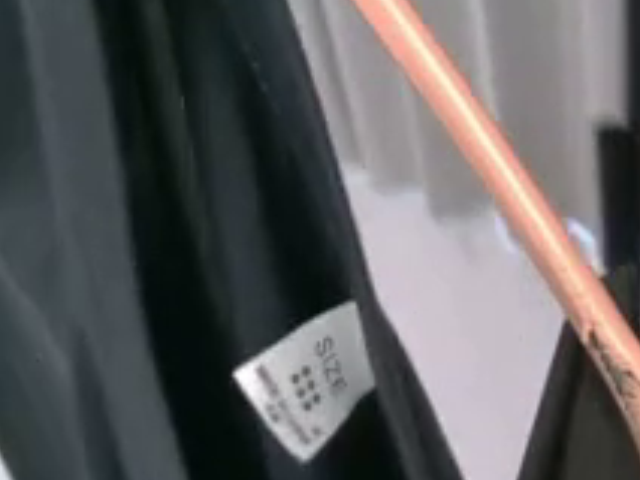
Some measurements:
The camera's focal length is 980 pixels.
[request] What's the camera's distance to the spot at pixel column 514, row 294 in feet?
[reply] 5.6
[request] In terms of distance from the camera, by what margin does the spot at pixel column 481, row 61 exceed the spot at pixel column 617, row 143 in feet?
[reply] 3.0
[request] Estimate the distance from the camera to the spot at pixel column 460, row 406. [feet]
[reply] 5.0
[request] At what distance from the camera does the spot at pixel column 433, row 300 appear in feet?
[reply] 5.7
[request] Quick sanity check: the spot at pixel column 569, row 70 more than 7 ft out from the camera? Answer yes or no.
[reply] No
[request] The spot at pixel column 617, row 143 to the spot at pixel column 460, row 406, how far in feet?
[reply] 2.9
